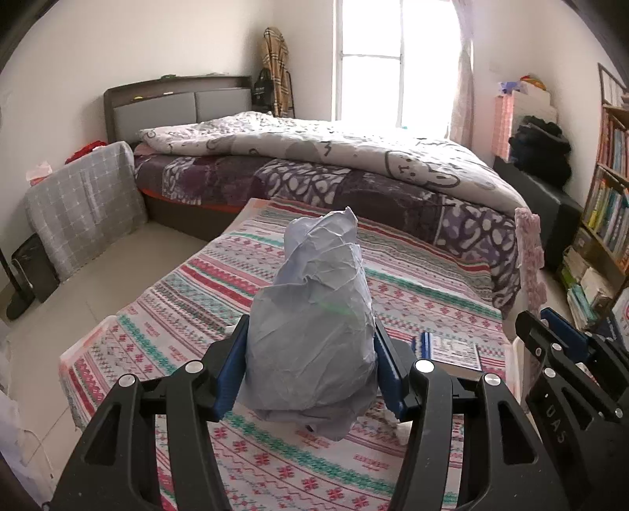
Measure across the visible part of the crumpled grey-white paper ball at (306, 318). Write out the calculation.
Real size ≈ 5.0 cm
Edge pixels: (250, 311), (374, 328)
Size in the image = sqrt((374 - 250)^2 + (328 - 311)^2) = 125 px
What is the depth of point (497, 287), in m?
0.43
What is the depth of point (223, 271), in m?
0.43
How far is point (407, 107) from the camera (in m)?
2.00
